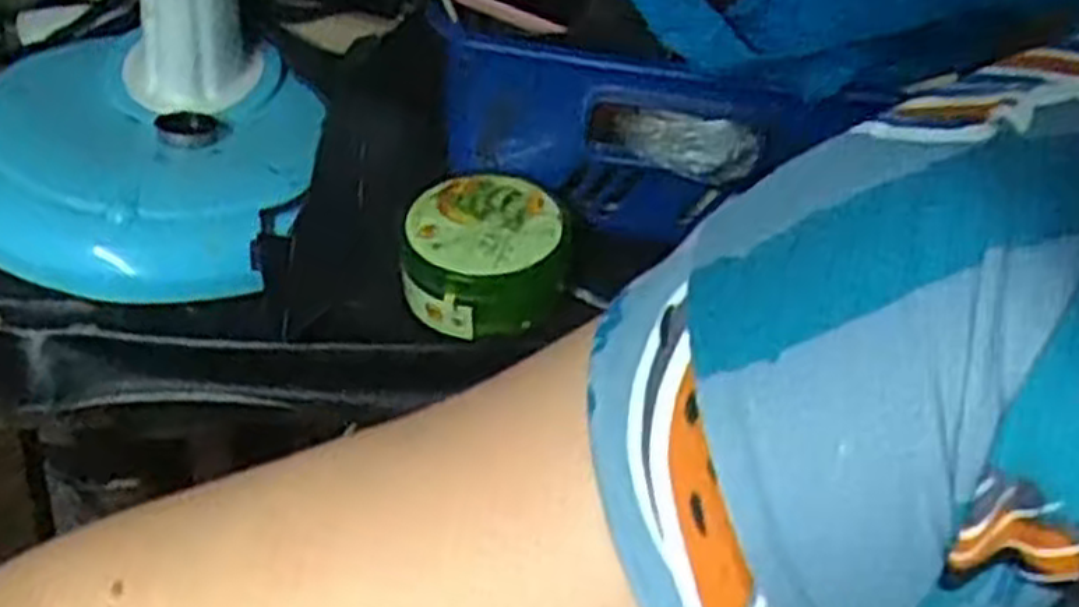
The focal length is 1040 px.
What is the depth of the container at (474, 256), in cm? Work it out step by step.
Endpoints: (399, 256), (570, 256)
Actual size ≈ 10.6 cm
Apparent size = 570 − 399 = 171 px
Distance = focal length × actual size / apparent size = 1040 × 10.6 / 171 = 64.5 cm
